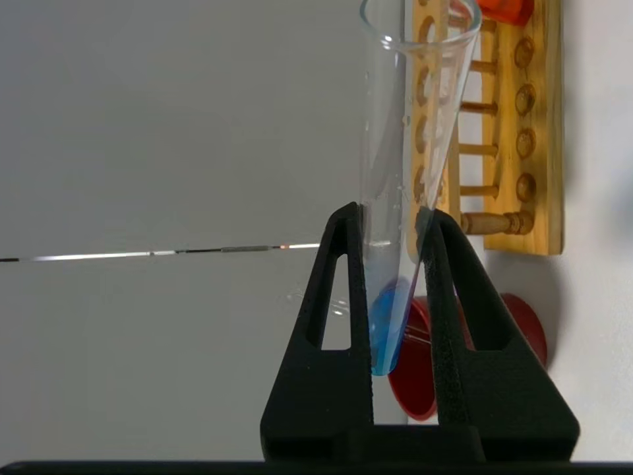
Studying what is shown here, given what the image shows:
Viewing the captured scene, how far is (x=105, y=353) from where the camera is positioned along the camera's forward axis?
0.412 metres

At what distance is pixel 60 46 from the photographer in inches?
14.81

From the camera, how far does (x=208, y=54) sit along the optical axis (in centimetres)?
41.4

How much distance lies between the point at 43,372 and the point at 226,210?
0.707ft

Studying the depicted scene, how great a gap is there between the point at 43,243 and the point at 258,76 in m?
0.248

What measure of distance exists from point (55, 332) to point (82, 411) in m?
0.077

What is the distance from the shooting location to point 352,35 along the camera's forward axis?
45.6 centimetres

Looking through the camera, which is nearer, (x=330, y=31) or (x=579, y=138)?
(x=579, y=138)

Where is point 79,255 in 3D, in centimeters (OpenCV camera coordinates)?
(-21.2, 1.6, 40.1)

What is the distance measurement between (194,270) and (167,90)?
0.172m

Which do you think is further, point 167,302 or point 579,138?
point 167,302

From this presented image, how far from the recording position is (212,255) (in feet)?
1.420

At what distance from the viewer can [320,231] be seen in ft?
1.507

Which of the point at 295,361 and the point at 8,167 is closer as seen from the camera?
the point at 295,361

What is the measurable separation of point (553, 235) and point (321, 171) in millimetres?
255

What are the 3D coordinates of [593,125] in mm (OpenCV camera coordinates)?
(164, -67, 236)

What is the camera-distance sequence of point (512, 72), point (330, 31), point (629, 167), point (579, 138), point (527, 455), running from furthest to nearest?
point (330, 31) → point (512, 72) → point (579, 138) → point (629, 167) → point (527, 455)

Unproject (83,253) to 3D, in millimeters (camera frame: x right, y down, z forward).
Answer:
(-209, 14, 402)

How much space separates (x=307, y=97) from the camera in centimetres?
44.7

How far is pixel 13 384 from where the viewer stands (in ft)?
1.291

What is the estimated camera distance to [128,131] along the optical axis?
40.1 cm

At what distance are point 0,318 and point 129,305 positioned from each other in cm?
9.9

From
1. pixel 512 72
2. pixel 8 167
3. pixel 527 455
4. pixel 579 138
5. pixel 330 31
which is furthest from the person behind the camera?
pixel 330 31
